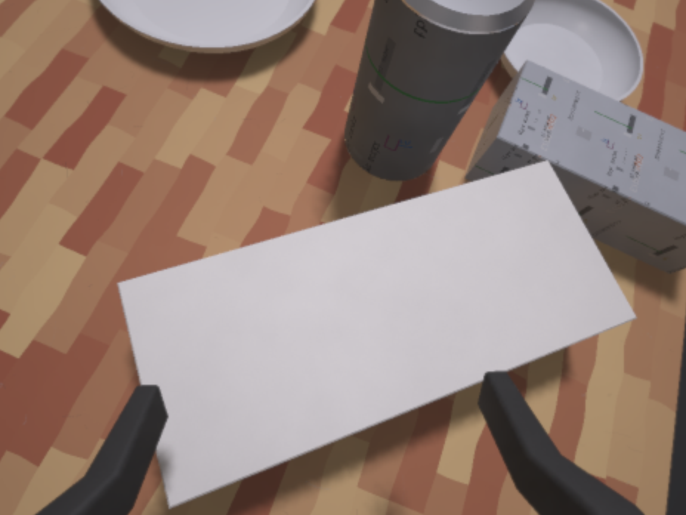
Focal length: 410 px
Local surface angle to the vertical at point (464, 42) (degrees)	0 degrees
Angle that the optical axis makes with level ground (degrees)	68 degrees
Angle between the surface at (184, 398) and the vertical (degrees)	90 degrees
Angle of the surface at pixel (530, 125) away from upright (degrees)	90 degrees
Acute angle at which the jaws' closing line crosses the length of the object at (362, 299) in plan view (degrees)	18 degrees
